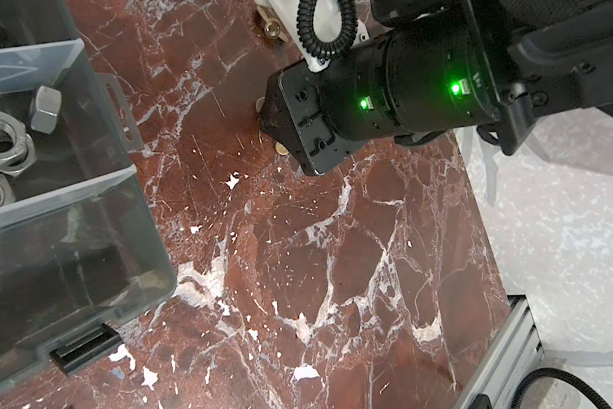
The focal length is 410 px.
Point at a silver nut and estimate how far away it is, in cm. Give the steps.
Location: (46, 101)
Opposite edges: (38, 132), (51, 87)
Apparent size = √((51 − 38)² + (132 − 87)²) = 47 px
Actual size ≈ 2.4 cm
Depth = focal length × actual size ÷ apparent size = 410 × 2.4 ÷ 47 = 20.9 cm
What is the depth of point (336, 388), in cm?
36.1
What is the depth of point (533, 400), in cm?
54.0
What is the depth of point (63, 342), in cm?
19.0
